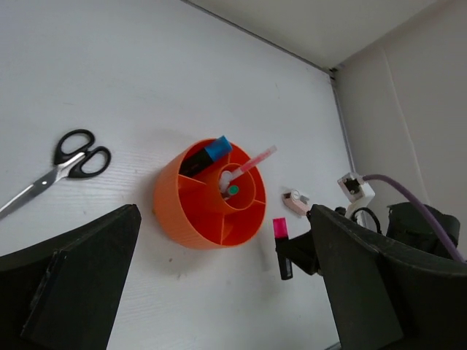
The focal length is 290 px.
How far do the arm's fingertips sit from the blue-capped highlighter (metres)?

0.247 m.

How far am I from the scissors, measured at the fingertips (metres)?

0.287 m.

